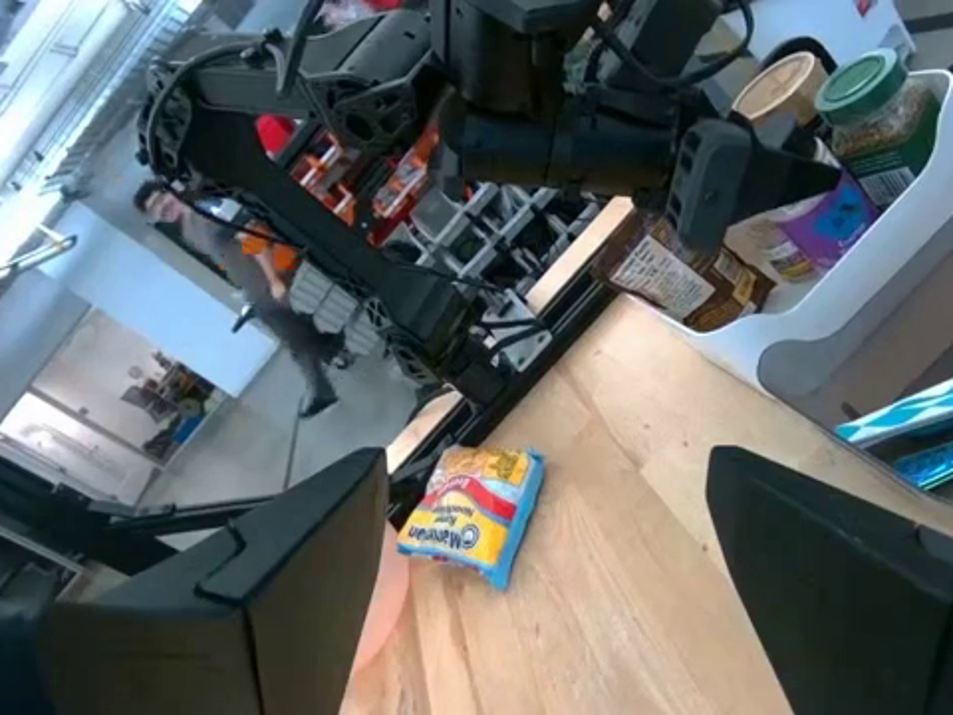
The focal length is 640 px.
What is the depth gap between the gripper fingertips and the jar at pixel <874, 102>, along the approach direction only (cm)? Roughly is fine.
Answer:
27 cm.
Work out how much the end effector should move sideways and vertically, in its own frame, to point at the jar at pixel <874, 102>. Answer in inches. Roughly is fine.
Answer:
8 in right / 3 in up.
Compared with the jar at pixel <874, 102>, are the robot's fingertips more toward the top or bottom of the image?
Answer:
Bottom.
